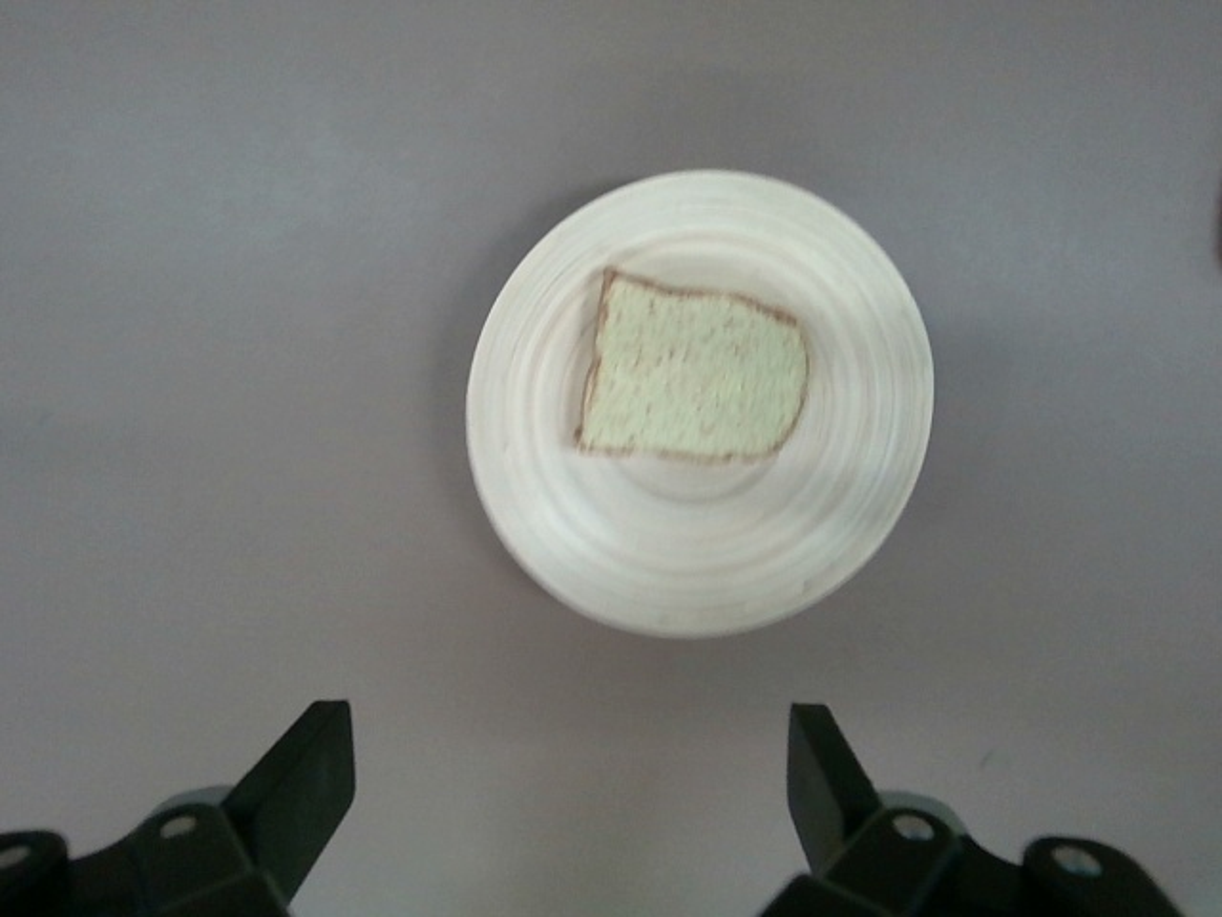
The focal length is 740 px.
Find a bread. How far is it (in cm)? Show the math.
Location: (697, 377)
Edge pixels: (595, 359), (804, 395)
Apparent size = √((804 - 595)² + (395 - 359)²) = 212 px
Actual size ≈ 14.0 cm
Depth = focal length · actual size / apparent size = 740 · 14.0 / 212 = 48.9 cm
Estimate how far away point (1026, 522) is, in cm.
56.7
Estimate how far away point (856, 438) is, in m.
0.51
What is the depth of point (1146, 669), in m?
0.61
